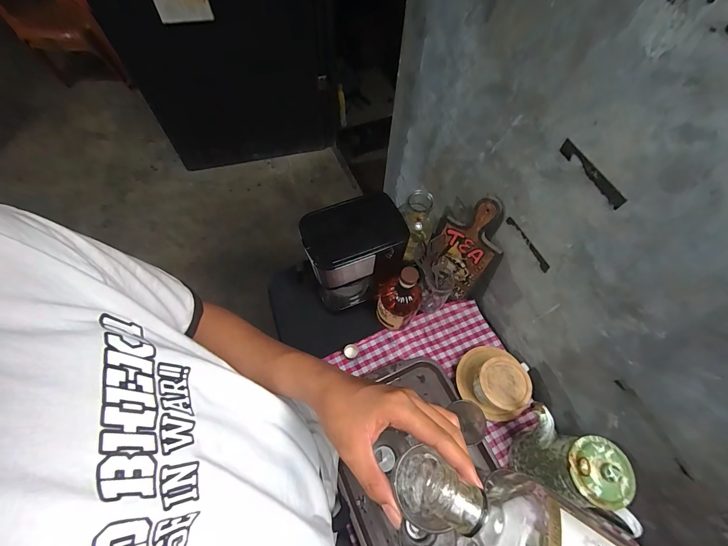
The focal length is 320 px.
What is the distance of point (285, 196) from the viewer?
195.9 centimetres

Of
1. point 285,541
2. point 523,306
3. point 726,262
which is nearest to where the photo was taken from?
point 285,541

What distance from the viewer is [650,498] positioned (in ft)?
1.767

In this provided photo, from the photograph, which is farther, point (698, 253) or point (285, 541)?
point (698, 253)

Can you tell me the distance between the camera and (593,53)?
1.313 ft

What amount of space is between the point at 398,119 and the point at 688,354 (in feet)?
2.830

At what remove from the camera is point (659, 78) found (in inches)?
13.84

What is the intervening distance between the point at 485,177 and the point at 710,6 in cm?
38.8

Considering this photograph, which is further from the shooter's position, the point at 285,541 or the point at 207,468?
the point at 285,541

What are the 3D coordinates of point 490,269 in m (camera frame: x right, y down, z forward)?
(0.291, -0.007, 0.744)

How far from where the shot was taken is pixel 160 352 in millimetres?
223

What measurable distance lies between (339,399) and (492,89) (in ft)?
1.878

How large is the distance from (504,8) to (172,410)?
2.214 ft

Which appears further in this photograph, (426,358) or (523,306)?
(426,358)

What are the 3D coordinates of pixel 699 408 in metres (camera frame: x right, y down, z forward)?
(0.444, 0.179, 0.427)

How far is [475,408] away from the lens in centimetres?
57.0

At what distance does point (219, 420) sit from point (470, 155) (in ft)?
2.211

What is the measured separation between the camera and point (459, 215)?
817 millimetres

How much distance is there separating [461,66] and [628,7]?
311 millimetres

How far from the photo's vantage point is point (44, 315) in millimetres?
180

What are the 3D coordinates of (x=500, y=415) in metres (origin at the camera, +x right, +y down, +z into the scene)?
(0.291, 0.302, 0.687)

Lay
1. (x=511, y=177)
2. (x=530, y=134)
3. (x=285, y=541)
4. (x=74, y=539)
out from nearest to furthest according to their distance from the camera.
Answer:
(x=74, y=539) < (x=285, y=541) < (x=530, y=134) < (x=511, y=177)

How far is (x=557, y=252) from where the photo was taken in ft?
1.835
